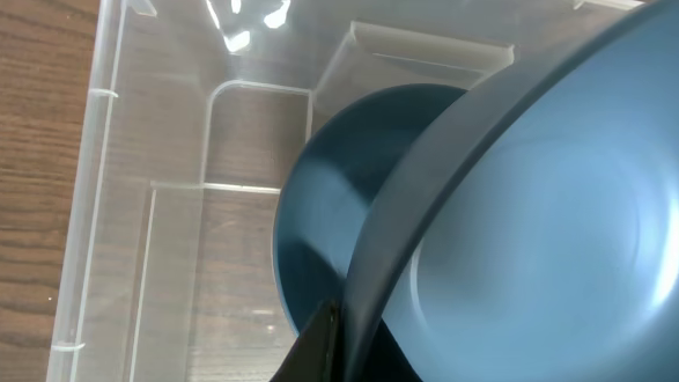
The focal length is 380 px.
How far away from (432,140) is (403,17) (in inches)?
4.19

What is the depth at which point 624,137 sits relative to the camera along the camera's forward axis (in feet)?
0.403

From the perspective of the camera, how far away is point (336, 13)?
0.164 metres

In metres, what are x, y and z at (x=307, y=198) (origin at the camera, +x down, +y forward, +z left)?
(0.004, 0.198, 0.017)

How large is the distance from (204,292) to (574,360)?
0.206m

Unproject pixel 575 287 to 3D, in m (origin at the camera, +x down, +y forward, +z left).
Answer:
(0.036, 0.139, -0.088)

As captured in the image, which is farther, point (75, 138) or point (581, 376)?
point (75, 138)

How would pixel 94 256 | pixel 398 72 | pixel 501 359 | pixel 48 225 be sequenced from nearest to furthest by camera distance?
pixel 94 256, pixel 501 359, pixel 398 72, pixel 48 225

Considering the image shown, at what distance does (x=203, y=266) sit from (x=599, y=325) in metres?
0.216

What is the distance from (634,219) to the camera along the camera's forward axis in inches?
5.36

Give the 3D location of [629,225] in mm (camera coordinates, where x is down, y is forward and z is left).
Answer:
(12, 136, -106)

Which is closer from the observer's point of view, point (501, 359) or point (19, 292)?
point (501, 359)

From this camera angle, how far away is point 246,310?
0.823 feet

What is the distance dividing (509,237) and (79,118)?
26.0 cm

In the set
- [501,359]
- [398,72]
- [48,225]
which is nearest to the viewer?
[501,359]

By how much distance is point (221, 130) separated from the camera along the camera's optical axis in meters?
0.255

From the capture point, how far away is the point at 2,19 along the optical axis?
23.5 cm

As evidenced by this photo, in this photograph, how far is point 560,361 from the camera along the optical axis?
14.8 centimetres

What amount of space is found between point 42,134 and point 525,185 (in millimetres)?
276

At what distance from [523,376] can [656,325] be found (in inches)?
2.13

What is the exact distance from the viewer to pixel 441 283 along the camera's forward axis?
128 mm

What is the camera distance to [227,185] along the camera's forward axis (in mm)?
253

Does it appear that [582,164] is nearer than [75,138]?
Yes
